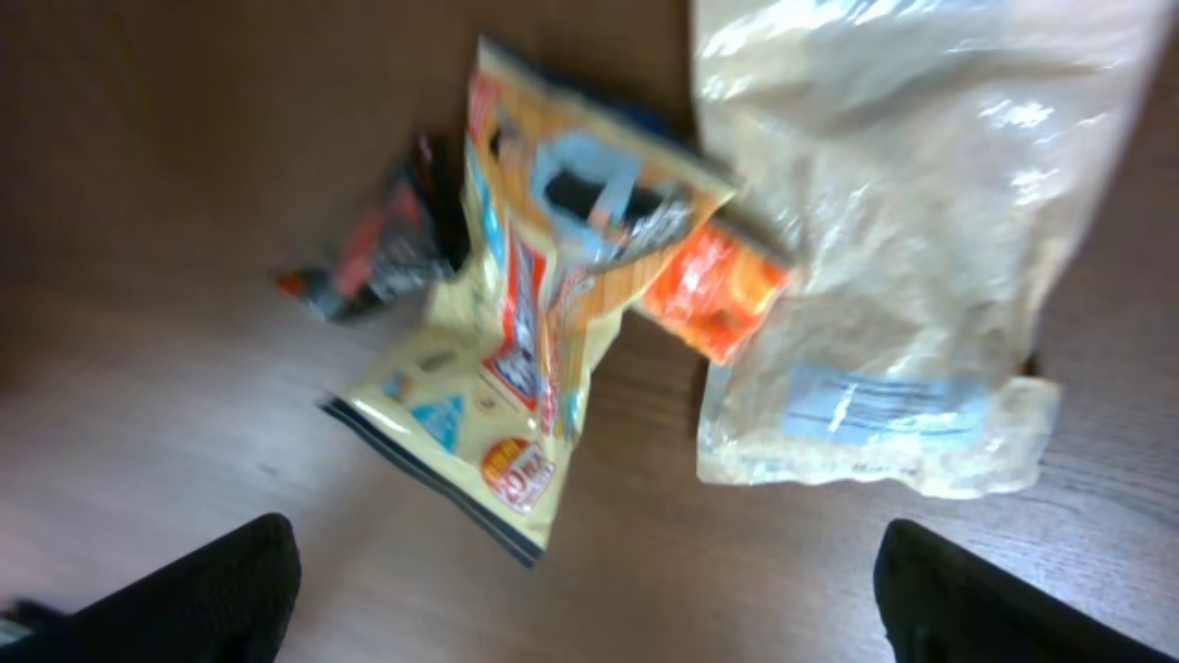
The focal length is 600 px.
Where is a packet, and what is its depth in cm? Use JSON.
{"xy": [586, 194], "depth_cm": 24.7}
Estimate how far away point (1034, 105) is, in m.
0.221
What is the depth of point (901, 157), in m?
0.230
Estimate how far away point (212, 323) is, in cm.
40.6
